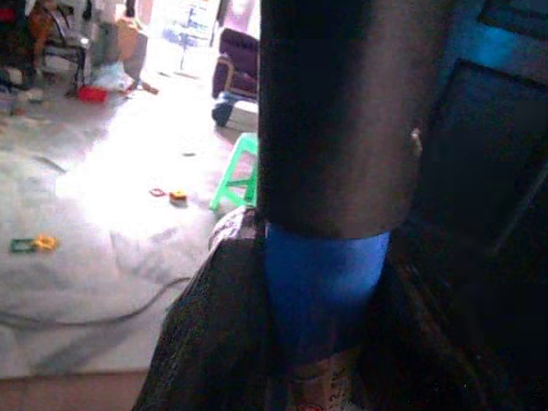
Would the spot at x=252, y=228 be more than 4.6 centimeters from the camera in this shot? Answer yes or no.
Yes

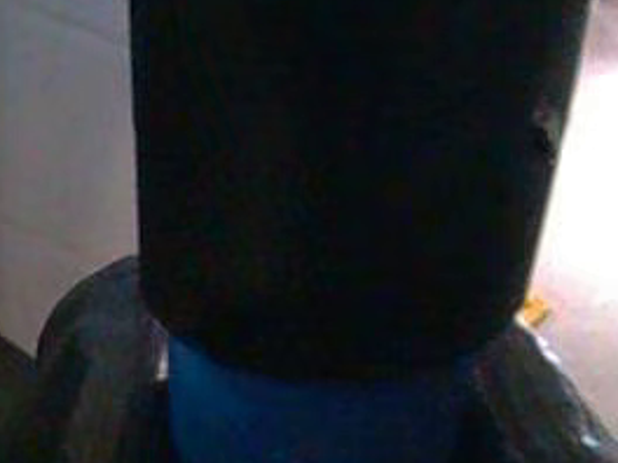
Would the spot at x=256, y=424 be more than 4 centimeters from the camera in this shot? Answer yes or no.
Yes

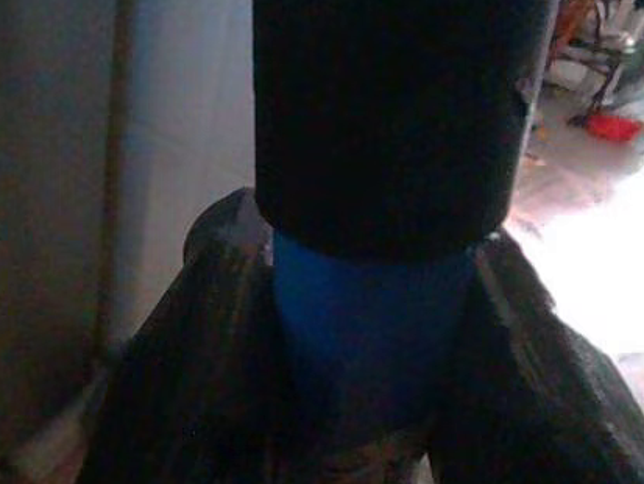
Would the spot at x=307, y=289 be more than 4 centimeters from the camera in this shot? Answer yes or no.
Yes

